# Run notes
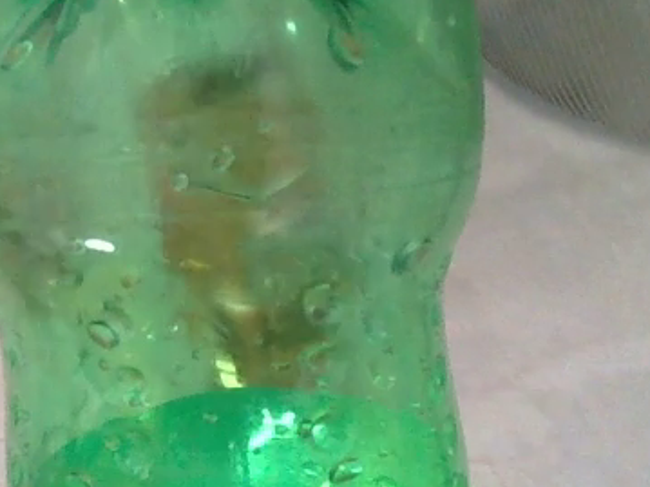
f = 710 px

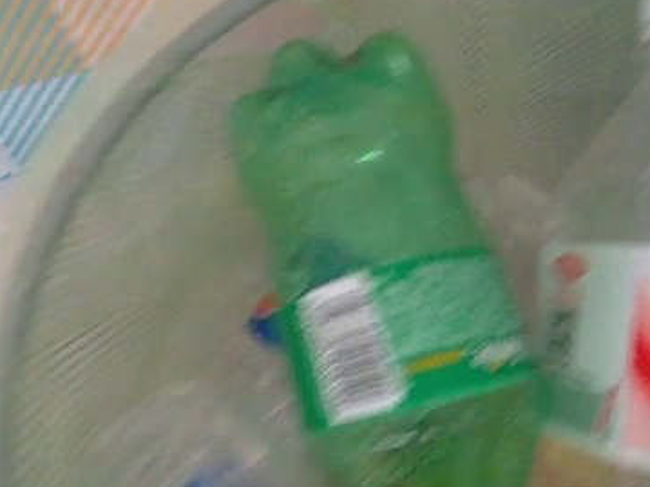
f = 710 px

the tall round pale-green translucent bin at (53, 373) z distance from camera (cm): 17
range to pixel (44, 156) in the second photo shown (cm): 18
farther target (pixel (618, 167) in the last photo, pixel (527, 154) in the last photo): pixel (527, 154) in the last photo
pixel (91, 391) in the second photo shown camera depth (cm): 18
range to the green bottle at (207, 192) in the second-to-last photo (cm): 6
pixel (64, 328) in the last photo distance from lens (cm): 17
